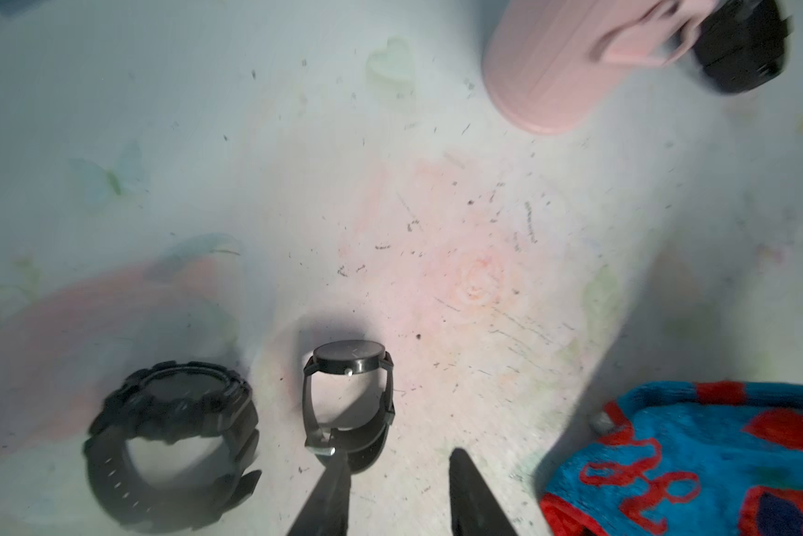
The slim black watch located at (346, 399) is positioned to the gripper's left.
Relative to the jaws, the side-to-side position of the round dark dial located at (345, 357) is 3 centimetres to the left.
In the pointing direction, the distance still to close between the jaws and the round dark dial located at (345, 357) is 6 centimetres.
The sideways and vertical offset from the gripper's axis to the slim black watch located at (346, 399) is 3 centimetres to the left and 6 centimetres down.
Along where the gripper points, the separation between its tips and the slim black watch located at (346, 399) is 7 centimetres.
